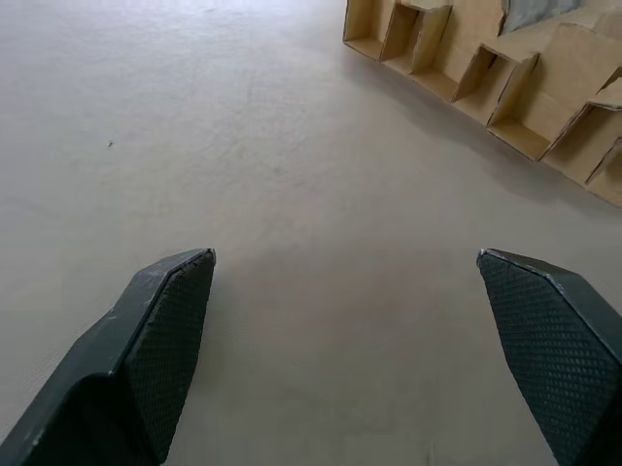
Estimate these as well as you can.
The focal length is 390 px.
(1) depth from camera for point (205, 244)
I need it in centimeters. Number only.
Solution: 11
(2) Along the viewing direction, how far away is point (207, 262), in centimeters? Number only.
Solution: 9
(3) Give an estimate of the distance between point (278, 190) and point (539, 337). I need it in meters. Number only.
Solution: 0.09
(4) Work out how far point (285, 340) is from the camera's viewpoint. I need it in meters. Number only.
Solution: 0.10
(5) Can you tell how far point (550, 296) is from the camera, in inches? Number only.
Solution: 3
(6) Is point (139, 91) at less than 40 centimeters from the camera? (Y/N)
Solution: Y
